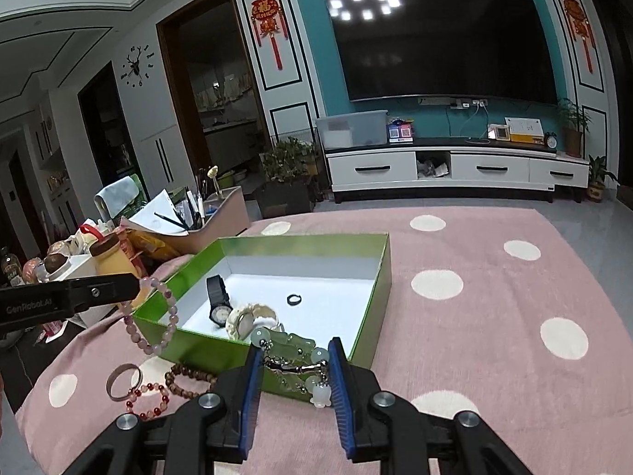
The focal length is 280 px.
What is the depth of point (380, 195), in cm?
187.4
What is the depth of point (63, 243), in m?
0.61
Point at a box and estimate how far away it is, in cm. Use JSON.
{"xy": [348, 130], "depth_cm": 166.9}
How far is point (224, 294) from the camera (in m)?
0.37
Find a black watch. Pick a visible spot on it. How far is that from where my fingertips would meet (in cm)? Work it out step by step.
Where the fingertips would meet: at (300, 352), depth ≈ 12.9 cm
Black watch: at (221, 309), depth ≈ 35.7 cm
Forward = object depth − fingertip depth = 35.7 − 12.9 = 22.8 cm
Right of the fingertips ≈ -10.0 cm
Down from the fingertips ≈ 0.8 cm
Distance = √(forward² + right² + down²) = √(22.8² + (-10.0)² + 0.8²) = 24.9 cm
